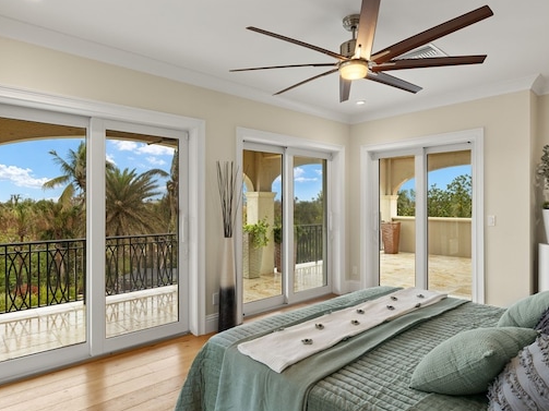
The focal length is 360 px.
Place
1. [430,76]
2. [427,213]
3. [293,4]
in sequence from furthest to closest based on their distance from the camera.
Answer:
[427,213] > [430,76] > [293,4]

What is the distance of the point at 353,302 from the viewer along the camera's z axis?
2.76 m

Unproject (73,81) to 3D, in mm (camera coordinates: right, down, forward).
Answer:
(-1643, -1021, 3018)

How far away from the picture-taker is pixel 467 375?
1354 millimetres

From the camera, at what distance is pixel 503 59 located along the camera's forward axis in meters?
3.23

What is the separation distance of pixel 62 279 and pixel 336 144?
12.3 ft

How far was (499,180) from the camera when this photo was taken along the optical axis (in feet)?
12.8

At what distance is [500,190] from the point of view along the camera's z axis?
12.8 feet

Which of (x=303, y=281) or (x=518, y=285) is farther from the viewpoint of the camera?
(x=303, y=281)

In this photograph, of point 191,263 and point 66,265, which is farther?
point 191,263

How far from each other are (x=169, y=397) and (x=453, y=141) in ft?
13.1

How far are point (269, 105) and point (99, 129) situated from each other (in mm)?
1975

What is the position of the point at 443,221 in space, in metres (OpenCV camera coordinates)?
(2.19, 0.21, 4.54)

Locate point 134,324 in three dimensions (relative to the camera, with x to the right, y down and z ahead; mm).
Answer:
(-1347, 1153, 3541)

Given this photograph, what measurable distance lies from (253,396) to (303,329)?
0.51m

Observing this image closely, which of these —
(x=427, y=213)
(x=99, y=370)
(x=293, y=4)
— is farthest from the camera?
(x=427, y=213)

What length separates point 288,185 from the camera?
15.7 feet

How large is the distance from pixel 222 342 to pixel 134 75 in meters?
2.55

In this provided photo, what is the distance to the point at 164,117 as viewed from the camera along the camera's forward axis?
138 inches

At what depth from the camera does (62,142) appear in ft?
10.3

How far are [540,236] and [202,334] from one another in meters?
3.85

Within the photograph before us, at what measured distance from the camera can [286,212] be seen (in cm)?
478

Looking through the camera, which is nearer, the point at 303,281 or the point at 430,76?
the point at 430,76
